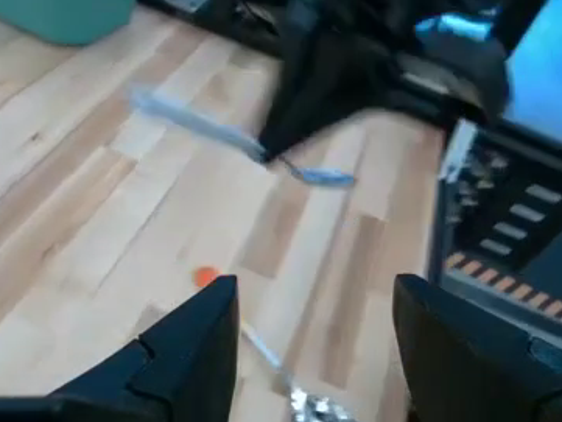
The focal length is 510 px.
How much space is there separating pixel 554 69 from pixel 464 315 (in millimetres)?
3549

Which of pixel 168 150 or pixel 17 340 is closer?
pixel 17 340

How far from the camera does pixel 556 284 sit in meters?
1.90

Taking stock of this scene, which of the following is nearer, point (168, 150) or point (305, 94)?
point (305, 94)

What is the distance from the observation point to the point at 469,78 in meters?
0.21

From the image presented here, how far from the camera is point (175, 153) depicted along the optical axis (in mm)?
546

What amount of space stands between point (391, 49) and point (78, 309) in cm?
30.6

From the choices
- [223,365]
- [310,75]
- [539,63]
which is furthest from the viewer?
[539,63]

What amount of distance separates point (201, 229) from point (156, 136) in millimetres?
137

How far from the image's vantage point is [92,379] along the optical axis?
0.06 meters

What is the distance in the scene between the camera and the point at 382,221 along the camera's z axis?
0.57 metres

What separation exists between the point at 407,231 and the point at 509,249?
1.037 feet

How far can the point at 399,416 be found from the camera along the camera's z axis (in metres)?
0.42

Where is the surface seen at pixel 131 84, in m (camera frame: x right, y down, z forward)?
(-0.180, -0.152, 0.602)

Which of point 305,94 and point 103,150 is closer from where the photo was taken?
point 305,94

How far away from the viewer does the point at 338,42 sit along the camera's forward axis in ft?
0.84

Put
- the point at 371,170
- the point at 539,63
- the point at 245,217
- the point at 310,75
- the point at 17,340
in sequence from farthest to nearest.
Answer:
1. the point at 539,63
2. the point at 371,170
3. the point at 245,217
4. the point at 17,340
5. the point at 310,75

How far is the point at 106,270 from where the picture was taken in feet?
1.41

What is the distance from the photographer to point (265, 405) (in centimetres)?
39.1

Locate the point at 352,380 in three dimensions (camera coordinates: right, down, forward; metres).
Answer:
(0.060, 0.143, 0.426)

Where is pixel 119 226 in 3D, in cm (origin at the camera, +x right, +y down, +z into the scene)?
(-14.9, 1.4, 46.2)

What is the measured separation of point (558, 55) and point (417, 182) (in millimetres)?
3250

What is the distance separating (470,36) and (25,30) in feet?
1.90
